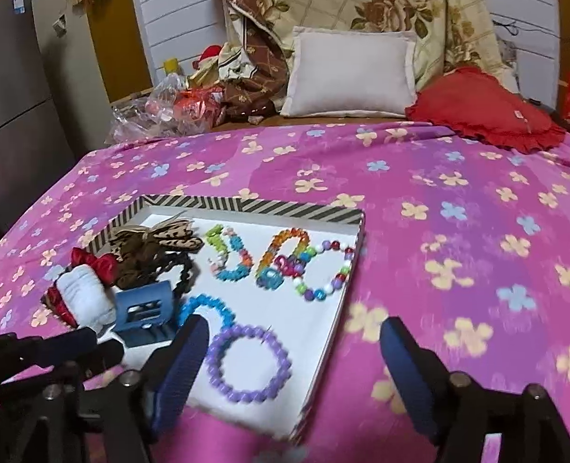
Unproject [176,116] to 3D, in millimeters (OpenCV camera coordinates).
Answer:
(-366, -389, 875)

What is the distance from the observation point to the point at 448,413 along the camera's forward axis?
62 mm

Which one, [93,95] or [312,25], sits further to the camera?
[93,95]

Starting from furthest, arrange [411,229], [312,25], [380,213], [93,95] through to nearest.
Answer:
1. [93,95]
2. [312,25]
3. [380,213]
4. [411,229]

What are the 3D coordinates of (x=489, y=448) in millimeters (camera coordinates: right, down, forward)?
(138, 145, 117)

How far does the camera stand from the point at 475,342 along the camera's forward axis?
186mm

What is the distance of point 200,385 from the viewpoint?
20.0 cm

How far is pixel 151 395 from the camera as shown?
7.0 cm

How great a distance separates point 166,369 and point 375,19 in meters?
1.074

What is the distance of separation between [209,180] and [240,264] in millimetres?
214

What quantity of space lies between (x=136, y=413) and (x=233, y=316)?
0.187 metres

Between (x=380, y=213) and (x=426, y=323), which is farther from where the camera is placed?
(x=380, y=213)

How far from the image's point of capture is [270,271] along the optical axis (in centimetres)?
28.2

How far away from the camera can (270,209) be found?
0.335 m

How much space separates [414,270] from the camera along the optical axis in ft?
0.858

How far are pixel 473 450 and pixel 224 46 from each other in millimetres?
1173

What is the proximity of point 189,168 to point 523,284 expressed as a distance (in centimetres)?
58.3

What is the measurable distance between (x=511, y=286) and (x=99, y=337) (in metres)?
0.422

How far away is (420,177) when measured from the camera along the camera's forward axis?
1.301 feet

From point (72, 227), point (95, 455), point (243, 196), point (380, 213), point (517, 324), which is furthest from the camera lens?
point (72, 227)

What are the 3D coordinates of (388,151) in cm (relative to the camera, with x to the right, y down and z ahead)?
(18.2, -14.2, 47.6)

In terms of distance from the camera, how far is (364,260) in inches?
11.13

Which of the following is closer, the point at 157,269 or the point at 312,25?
the point at 157,269
